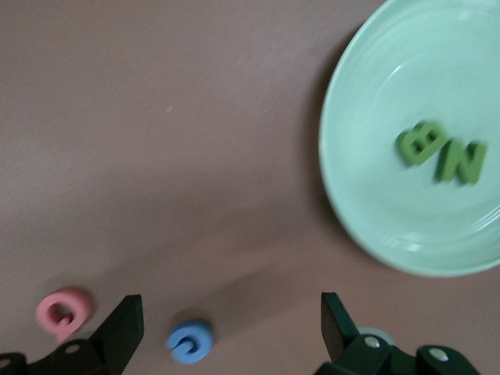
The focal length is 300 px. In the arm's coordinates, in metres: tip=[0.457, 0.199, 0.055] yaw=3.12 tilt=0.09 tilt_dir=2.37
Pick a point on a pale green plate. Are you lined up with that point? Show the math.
Pale green plate: pixel (375, 226)
Spot straight below the gripper: (230, 254)
Offset right in the picture ~ 0.104 m
Offset up in the picture ~ 0.021 m
Picture right, in the arm's axes = (cos(yaw), sin(yaw)) = (cos(3.12), sin(3.12)) = (-1.000, 0.022)
Picture up, in the arm's axes = (-sin(yaw), cos(yaw)) = (-0.022, -1.000)
Move = offset right * picture right + offset up * picture up = 0.104 * (-1.000, 0.022) + 0.021 * (-0.022, -1.000) = (-0.104, -0.019) m
Goal = tip + move = (0.457, 0.199) + (-0.104, -0.019) = (0.353, 0.180) m
Length of the move = sqrt((-0.104)**2 + (-0.019)**2) = 0.106 m
Lined up (within 0.02 m)? 0.106 >= 0.02, so no
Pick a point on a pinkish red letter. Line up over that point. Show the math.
Pinkish red letter: pixel (62, 311)
Spot straight below the gripper: (230, 254)
Offset right in the picture ~ -0.125 m
Offset up in the picture ~ -0.039 m
Picture right, in the arm's axes = (cos(yaw), sin(yaw)) = (cos(3.12), sin(3.12)) = (-1.000, 0.022)
Picture up, in the arm's axes = (-sin(yaw), cos(yaw)) = (-0.022, -1.000)
Move = offset right * picture right + offset up * picture up = -0.125 * (-1.000, 0.022) + (-0.039) * (-0.022, -1.000) = (0.126, 0.036) m
Goal = tip + move = (0.457, 0.199) + (0.126, 0.036) = (0.583, 0.235) m
Length of the move = sqrt(0.126**2 + 0.036**2) = 0.131 m
Lined up to begin with (within 0.02 m)? 0.131 >= 0.02, so no
